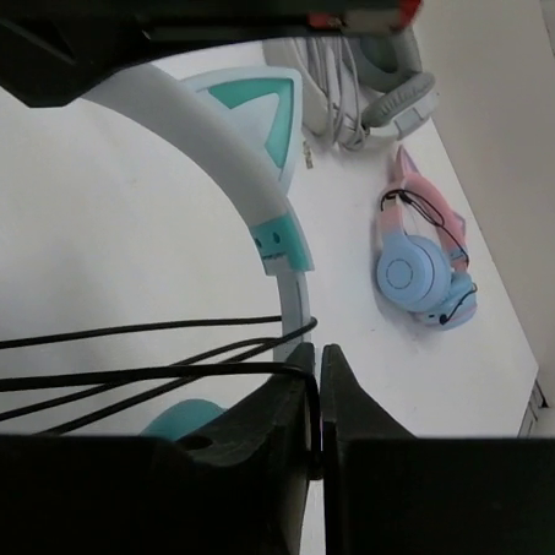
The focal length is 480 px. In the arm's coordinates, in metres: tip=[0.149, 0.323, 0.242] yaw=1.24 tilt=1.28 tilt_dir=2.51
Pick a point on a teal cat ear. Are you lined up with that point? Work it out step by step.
Teal cat ear: at (259, 98)
Spot straight below the gripper: (75, 390)
Gap right in the image ≈ -0.014 m (measured in the arm's xy plane; from this camera angle, the point appears right of the landing spot)
Gap up in the image ≈ 0.096 m
Image right, in the arm's axes = (cos(yaw), sin(yaw)) = (cos(1.24), sin(1.24)) = (0.325, 0.946)
Image up, in the arm's axes = (-sin(yaw), cos(yaw)) = (-0.946, 0.325)
Move = gap right × image right + gap up × image up = -0.014 × (0.325, 0.946) + 0.096 × (-0.946, 0.325) = (-0.095, 0.018) m
Target = tip + move = (0.149, 0.323) + (-0.095, 0.018) = (0.054, 0.341) m
Length of the move = √((-0.095)² + 0.018²) = 0.097 m
Lined up (within 0.02 m)? 0.097 ≥ 0.02, so no
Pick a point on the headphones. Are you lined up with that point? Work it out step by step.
Headphones: at (425, 278)
Spot straight below the gripper: (75, 390)
Gap right in the image ≈ 0.313 m
Gap up in the image ≈ 0.133 m
Image right, in the arm's axes = (cos(yaw), sin(yaw)) = (cos(1.24), sin(1.24)) = (0.325, 0.946)
Image up, in the arm's axes = (-sin(yaw), cos(yaw)) = (-0.946, 0.325)
Move = gap right × image right + gap up × image up = 0.313 × (0.325, 0.946) + 0.133 × (-0.946, 0.325) = (-0.024, 0.339) m
Target = tip + move = (0.149, 0.323) + (-0.024, 0.339) = (0.125, 0.662) m
Length of the move = √((-0.024)² + 0.339²) = 0.340 m
Lined up (within 0.02 m)? 0.340 ≥ 0.02, so no
